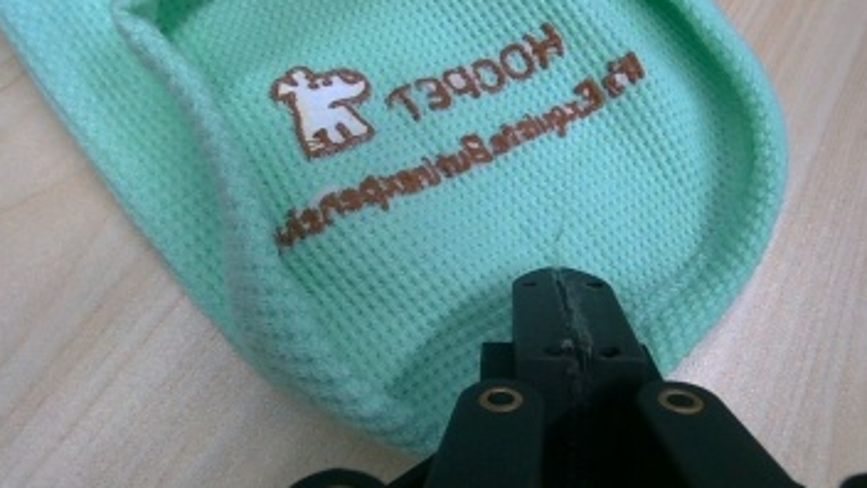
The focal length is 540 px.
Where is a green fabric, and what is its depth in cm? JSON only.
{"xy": [348, 269], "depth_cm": 9.2}
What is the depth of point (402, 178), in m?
0.10
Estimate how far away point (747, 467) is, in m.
0.06
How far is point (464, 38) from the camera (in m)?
0.11
